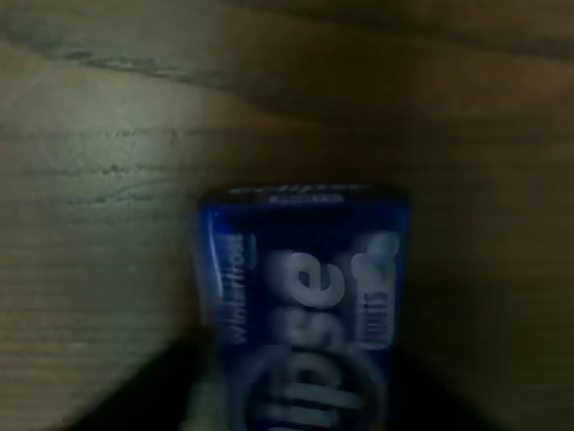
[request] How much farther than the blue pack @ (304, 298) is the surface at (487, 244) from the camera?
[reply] 23 millimetres.
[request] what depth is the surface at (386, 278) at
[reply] 69 millimetres from the camera.
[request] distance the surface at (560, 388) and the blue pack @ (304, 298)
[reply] About 82 millimetres, straight-line.
